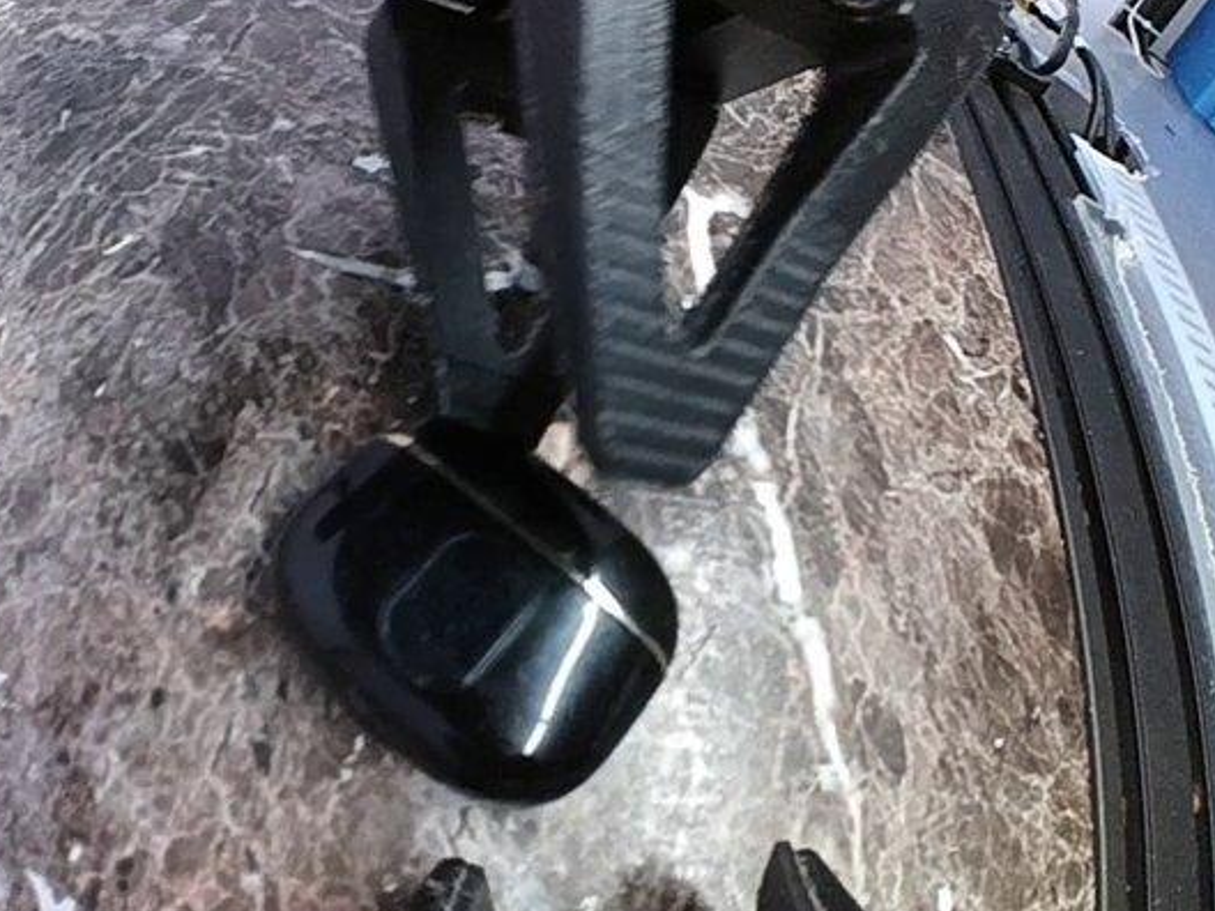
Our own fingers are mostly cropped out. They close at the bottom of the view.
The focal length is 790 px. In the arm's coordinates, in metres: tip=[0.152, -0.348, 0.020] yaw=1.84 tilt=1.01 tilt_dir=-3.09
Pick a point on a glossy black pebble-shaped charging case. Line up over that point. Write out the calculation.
Glossy black pebble-shaped charging case: at (470, 631)
Spot straight below the gripper: (604, 893)
Error right in the image ≈ -0.023 m
Error up in the image ≈ 0.029 m
Image right, in the arm's axes = (cos(yaw), sin(yaw)) = (cos(1.84), sin(1.84)) = (-0.266, 0.964)
Image up, in the arm's axes = (-sin(yaw), cos(yaw)) = (-0.964, -0.266)
Move = error right · image right + error up · image up = -0.023 · (-0.266, 0.964) + 0.029 · (-0.964, -0.266) = (-0.022, -0.030) m
New position = tip + move = (0.152, -0.348) + (-0.022, -0.030) = (0.130, -0.378) m
Distance to move = √((-0.022)² + (-0.030)²) = 0.037 m
Lined up before moving (within 0.02 m)? 0.037 ≥ 0.02, so no
